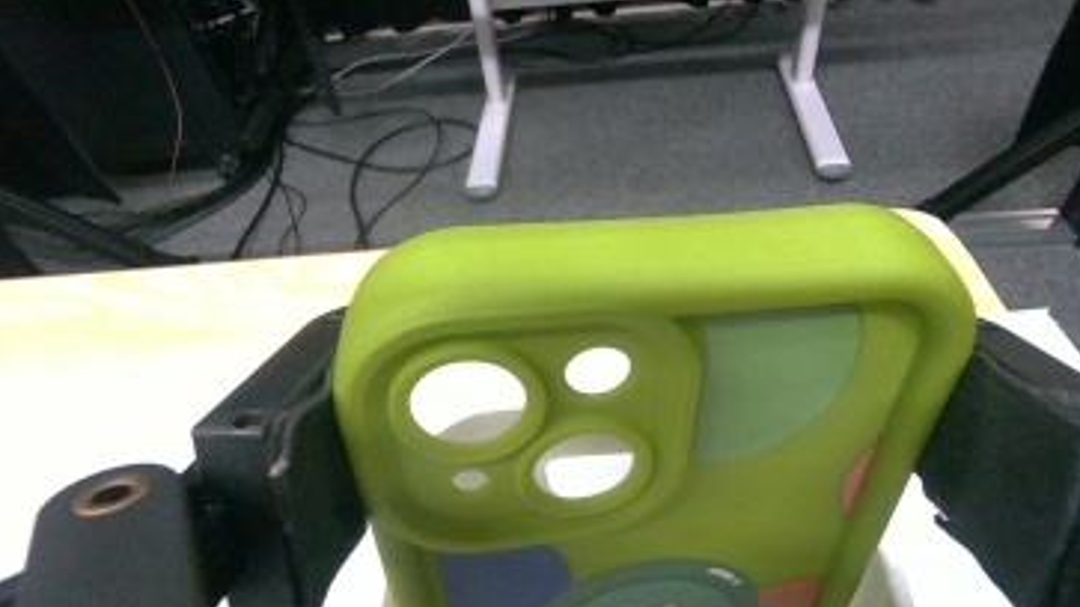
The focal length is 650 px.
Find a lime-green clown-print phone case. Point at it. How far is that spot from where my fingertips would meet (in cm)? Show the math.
Where the fingertips would meet: pixel (629, 342), depth ≈ 11.2 cm
Lime-green clown-print phone case: pixel (644, 391), depth ≈ 7.4 cm
Forward = object depth - fingertip depth = 7.4 - 11.2 = -3.8 cm
Right of the fingertips ≈ -0.1 cm
Down from the fingertips ≈ 0.3 cm
Total distance = √(forward² + right² + down²) = √((-3.8)² + (-0.1)² + 0.3²) = 3.8 cm
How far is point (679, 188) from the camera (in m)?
1.38
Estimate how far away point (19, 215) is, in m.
1.17
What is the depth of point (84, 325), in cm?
34.4
